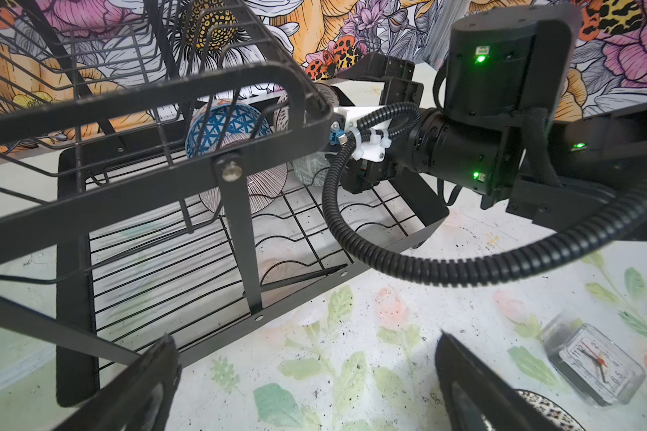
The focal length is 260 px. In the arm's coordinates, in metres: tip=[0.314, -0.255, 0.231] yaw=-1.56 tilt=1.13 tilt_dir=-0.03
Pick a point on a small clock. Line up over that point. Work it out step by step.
Small clock: at (603, 373)
Spot straight below the gripper: (288, 398)
Offset right in the image ~ 0.335 m
Offset up in the image ~ 0.017 m
Image right, in the arm's axes = (cos(yaw), sin(yaw)) = (cos(-1.56), sin(-1.56)) = (0.011, -1.000)
Image up, in the arm's axes = (-sin(yaw), cos(yaw)) = (1.000, 0.011)
Move = offset right * image right + offset up * image up = 0.335 * (0.011, -1.000) + 0.017 * (1.000, 0.011) = (0.021, -0.335) m
Goal = tip + move = (0.314, -0.255) + (0.021, -0.335) = (0.335, -0.590) m
Distance to move = sqrt(0.021**2 + (-0.335)**2) = 0.336 m
Lined up to begin with (within 0.02 m)? 0.336 >= 0.02, so no
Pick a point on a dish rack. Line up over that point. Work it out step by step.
Dish rack: at (162, 266)
Spot straight below the gripper: (288, 398)
Offset right in the image ~ -0.158 m
Offset up in the image ~ 0.124 m
Image right, in the arm's axes = (cos(yaw), sin(yaw)) = (cos(-1.56), sin(-1.56)) = (0.011, -1.000)
Image up, in the arm's axes = (-sin(yaw), cos(yaw)) = (1.000, 0.011)
Move = offset right * image right + offset up * image up = -0.158 * (0.011, -1.000) + 0.124 * (1.000, 0.011) = (0.122, 0.159) m
Goal = tip + move = (0.314, -0.255) + (0.122, 0.159) = (0.436, -0.096) m
Distance to move = sqrt(0.122**2 + 0.159**2) = 0.200 m
Lined up to begin with (within 0.02 m)? 0.200 >= 0.02, so no
